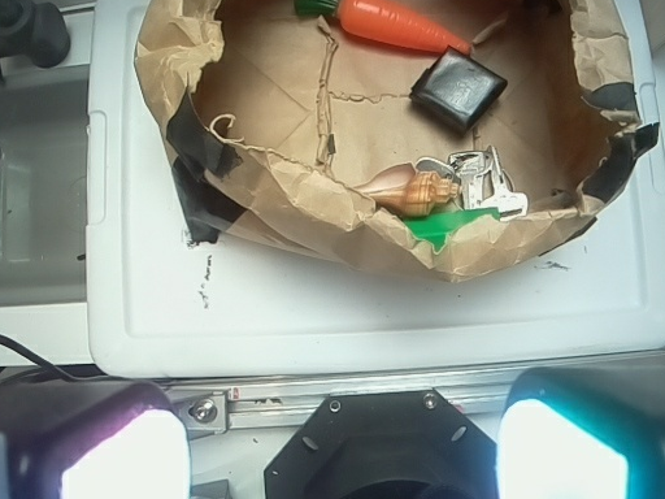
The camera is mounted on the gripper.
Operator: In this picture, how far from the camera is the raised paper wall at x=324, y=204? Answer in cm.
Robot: 17.7
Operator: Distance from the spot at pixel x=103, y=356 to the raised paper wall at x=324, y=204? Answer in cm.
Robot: 20.7
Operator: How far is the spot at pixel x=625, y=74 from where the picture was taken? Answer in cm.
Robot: 19.5
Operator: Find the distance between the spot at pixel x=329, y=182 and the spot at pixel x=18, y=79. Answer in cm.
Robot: 29.3
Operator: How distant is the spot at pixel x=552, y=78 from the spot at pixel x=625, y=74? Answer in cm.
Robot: 11.0
